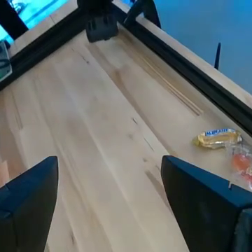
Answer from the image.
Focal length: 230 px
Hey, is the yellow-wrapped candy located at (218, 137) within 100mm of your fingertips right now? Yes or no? no
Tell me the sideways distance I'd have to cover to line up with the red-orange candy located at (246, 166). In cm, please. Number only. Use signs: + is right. 17.0
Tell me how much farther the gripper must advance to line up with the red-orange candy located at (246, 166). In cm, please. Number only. 13.9
